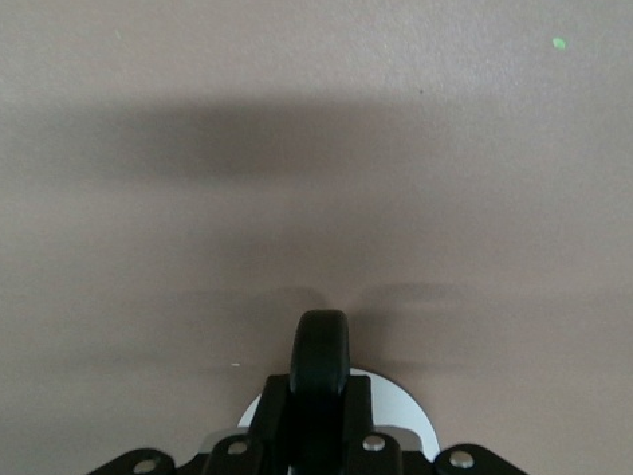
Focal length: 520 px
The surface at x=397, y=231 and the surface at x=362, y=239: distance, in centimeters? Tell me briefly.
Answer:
Going straight from the surface at x=397, y=231 to the surface at x=362, y=239 covers 1.4 cm.
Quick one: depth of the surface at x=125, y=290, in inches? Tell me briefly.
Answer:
The surface at x=125, y=290 has a depth from the camera of 8.7 in.
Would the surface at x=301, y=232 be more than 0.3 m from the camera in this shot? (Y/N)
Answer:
N
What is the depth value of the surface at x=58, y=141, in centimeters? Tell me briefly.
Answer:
The depth of the surface at x=58, y=141 is 20.7 cm.
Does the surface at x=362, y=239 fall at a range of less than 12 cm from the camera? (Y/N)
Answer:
N
